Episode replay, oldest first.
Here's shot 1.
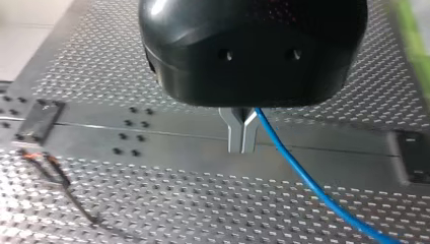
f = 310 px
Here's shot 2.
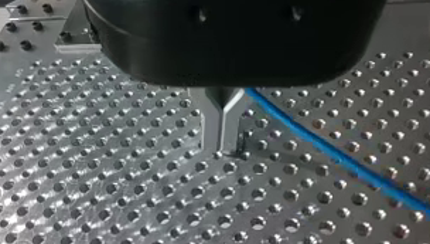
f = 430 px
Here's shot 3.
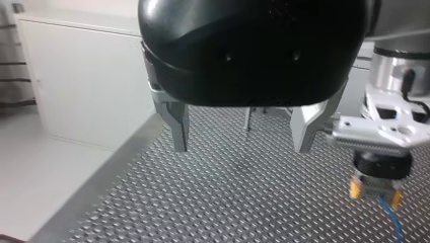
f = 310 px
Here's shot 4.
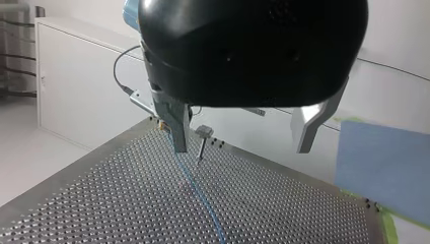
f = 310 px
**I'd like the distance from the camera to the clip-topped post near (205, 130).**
871 mm

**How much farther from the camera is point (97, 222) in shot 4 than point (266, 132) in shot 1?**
115 mm

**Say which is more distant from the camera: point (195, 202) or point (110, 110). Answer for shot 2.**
Point (110, 110)

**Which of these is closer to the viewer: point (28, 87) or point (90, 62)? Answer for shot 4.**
Point (90, 62)

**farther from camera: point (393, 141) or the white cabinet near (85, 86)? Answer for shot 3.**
The white cabinet near (85, 86)

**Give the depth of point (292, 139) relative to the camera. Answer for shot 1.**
512 mm

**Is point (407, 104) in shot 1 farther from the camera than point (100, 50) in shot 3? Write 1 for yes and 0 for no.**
0

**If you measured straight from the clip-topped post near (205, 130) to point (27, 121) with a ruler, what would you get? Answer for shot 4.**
1742 mm

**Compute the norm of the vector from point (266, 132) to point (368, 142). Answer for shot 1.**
167 mm

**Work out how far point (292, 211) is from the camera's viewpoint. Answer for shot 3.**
548 mm

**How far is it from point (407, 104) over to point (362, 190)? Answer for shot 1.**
217 mm

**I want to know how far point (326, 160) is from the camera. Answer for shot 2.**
291 mm

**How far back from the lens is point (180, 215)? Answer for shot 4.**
713 mm

